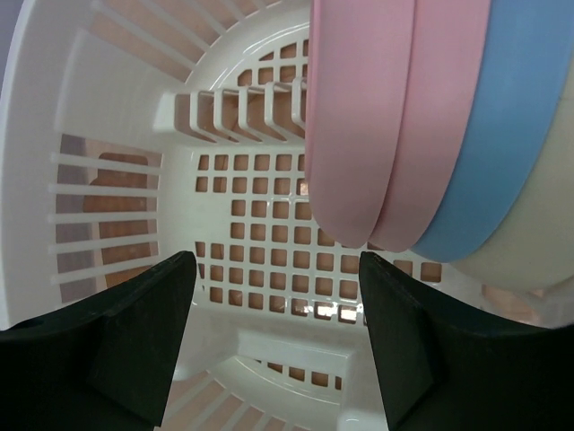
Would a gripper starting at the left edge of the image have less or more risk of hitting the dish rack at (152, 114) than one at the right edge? More
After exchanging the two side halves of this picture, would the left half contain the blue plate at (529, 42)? Yes
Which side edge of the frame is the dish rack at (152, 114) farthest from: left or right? Right
